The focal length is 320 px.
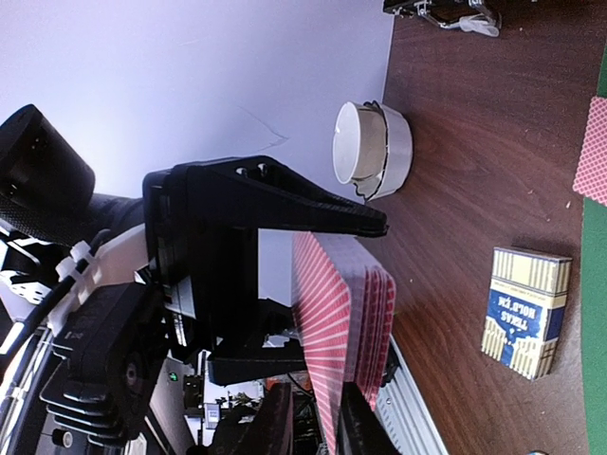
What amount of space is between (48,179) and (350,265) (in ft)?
0.48

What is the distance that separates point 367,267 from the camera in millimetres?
95

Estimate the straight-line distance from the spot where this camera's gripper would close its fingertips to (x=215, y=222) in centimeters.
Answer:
7.5

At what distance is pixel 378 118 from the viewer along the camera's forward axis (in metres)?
0.39

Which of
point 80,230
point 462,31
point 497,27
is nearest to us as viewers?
point 80,230

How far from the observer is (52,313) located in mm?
74

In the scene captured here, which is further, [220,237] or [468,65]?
[468,65]

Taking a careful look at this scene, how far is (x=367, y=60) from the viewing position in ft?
1.62

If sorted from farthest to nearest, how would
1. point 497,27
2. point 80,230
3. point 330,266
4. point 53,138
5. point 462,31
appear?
point 462,31 > point 497,27 > point 80,230 > point 53,138 > point 330,266

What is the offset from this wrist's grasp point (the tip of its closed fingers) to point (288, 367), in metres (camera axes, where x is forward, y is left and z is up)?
(0.051, 0.011, -0.013)

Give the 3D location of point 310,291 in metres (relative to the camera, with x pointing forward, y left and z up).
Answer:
(0.132, -0.001, -0.028)

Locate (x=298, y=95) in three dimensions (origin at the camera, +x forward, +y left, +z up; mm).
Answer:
(515, 17, 220)

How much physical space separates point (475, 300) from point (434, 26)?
0.32 metres

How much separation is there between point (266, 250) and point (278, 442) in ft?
1.96

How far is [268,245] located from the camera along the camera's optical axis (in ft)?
2.13

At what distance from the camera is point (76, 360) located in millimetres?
61

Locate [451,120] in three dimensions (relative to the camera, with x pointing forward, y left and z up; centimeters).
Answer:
(31.2, -15.5, 11.3)

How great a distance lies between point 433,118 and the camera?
13.62 inches

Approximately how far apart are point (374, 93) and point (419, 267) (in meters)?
0.32

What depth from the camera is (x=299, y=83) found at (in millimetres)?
505

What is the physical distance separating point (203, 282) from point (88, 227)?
0.08 metres

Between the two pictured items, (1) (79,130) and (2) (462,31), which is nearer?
(2) (462,31)

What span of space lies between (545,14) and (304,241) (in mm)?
255

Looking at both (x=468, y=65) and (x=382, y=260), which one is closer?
(x=468, y=65)

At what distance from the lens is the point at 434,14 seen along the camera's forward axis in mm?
284

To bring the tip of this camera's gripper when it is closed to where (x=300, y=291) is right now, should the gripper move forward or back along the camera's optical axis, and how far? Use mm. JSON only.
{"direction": "forward", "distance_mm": 60}

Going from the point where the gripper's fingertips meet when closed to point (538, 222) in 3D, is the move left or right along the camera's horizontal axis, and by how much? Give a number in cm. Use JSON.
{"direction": "right", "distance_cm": 17.5}
